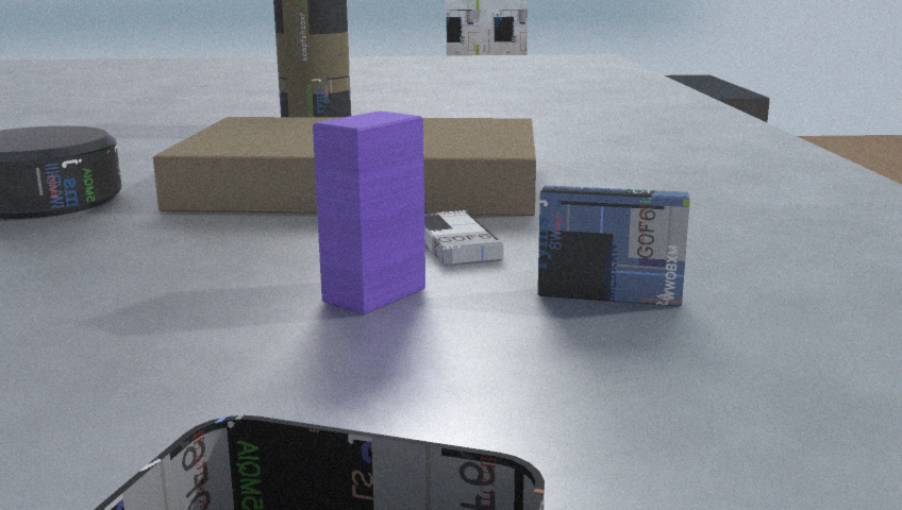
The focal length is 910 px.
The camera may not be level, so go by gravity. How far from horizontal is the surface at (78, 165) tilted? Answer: around 90°
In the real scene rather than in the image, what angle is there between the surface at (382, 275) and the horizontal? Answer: around 90°
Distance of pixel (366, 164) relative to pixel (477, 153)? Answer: around 157 mm
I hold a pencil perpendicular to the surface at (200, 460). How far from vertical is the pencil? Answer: around 90°
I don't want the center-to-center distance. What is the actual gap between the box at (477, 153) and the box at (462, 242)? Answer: around 20 mm
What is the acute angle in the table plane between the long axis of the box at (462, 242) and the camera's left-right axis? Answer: around 75°
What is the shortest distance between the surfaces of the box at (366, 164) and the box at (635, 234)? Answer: around 45 mm
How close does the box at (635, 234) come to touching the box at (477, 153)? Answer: around 110 mm
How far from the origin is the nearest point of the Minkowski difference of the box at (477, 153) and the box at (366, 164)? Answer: around 100 mm
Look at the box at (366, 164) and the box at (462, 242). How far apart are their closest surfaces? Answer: around 27 mm
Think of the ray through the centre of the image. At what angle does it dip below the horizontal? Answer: around 18°
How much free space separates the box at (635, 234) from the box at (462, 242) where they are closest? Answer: around 39 mm
